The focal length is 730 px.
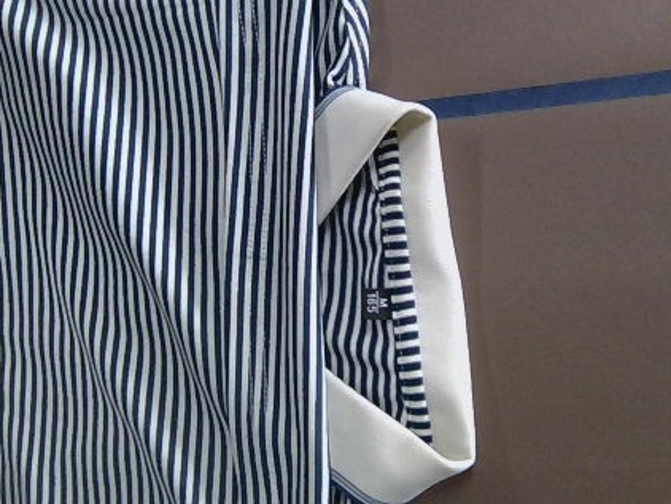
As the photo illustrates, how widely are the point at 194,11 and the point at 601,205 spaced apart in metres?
0.208

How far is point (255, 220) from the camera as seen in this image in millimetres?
340

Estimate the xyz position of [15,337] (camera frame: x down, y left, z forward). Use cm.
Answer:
(4.4, 16.3, 38.1)

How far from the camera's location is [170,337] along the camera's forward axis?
351mm

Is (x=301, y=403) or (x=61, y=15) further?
(x=61, y=15)

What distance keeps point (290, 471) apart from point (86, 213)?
0.525 ft

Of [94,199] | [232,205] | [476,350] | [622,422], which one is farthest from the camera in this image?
[94,199]

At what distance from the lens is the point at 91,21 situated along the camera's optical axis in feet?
1.226

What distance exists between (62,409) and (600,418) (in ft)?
0.836

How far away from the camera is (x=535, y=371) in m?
0.308

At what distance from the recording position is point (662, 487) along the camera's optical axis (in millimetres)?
287

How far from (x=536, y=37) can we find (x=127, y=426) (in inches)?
10.22

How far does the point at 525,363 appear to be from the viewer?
1.015 ft

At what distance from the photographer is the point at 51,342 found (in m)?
0.375

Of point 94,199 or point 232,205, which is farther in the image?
point 94,199

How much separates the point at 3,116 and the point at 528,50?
0.265m

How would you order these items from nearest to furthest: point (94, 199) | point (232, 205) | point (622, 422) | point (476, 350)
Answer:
point (622, 422) → point (476, 350) → point (232, 205) → point (94, 199)

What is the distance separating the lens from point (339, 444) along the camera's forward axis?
0.320 meters

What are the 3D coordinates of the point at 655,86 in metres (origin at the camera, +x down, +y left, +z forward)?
(-0.069, -0.134, 0.305)

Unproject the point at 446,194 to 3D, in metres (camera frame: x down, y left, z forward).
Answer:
(-0.026, -0.050, 0.328)

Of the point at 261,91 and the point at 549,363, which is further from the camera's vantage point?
the point at 261,91

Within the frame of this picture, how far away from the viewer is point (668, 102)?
0.993 ft

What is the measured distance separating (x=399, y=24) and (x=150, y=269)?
0.529 feet
